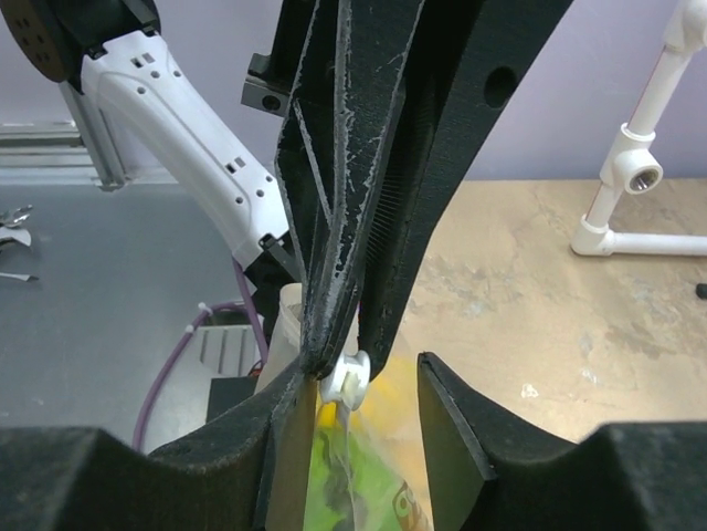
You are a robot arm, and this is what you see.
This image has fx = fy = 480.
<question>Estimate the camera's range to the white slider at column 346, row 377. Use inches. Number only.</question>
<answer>4.7</answer>
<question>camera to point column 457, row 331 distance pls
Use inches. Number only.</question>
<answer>20.3</answer>
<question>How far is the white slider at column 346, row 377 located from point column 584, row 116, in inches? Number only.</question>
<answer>26.4</answer>
